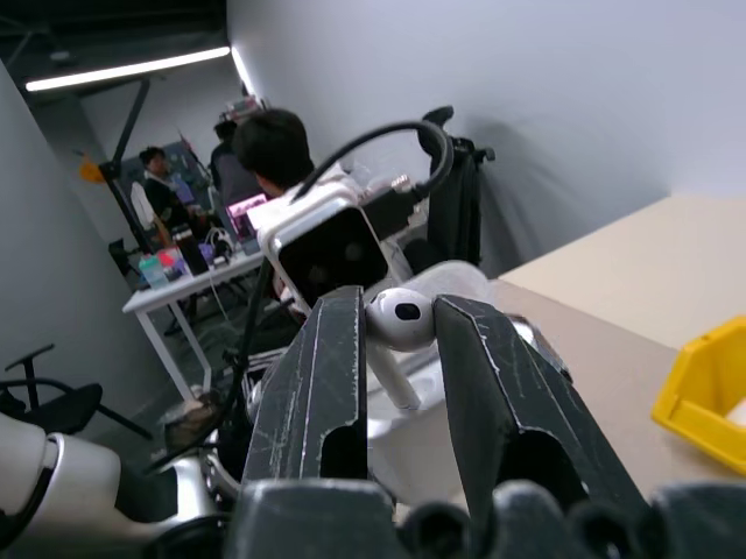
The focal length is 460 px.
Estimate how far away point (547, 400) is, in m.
0.064
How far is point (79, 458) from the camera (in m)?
0.250
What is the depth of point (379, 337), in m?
0.103
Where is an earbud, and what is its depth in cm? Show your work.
Location: (400, 320)
Endpoints: (399, 288), (399, 351)
Apparent size = 351 − 288 = 63 px
Real size ≈ 1.4 cm
Distance = focal length × real size / apparent size = 460 × 1.4 / 63 = 10.2 cm
